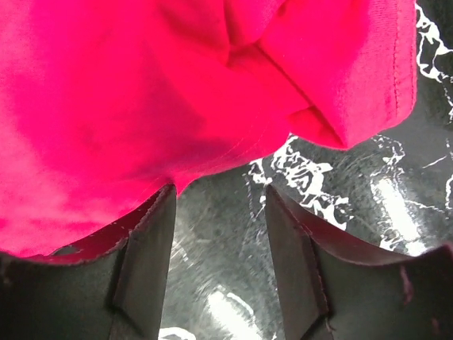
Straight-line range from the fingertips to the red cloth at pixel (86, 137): 65 mm.
